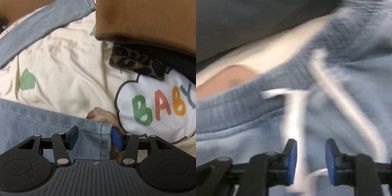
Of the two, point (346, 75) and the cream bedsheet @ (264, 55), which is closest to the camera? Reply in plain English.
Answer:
Out of point (346, 75) and the cream bedsheet @ (264, 55), closest to the camera is point (346, 75).
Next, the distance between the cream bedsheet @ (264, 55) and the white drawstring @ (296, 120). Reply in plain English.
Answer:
The Euclidean distance from the cream bedsheet @ (264, 55) to the white drawstring @ (296, 120) measures 119 millimetres.
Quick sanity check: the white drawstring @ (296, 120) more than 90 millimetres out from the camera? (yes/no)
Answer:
yes
